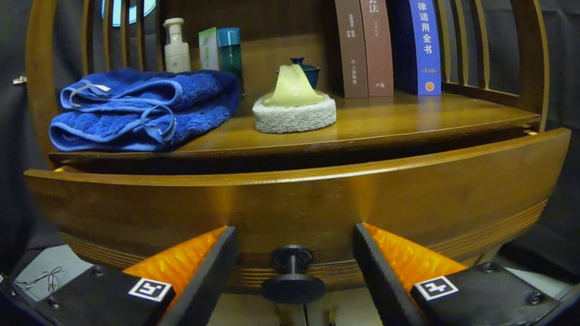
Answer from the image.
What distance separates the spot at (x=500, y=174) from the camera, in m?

0.13 m

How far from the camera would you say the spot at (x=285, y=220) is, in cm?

14 cm

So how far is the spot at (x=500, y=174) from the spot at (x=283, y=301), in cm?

16 cm

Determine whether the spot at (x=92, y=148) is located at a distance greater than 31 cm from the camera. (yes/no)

no

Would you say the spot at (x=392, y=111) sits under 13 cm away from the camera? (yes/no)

no

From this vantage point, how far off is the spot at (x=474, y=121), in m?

0.17 m

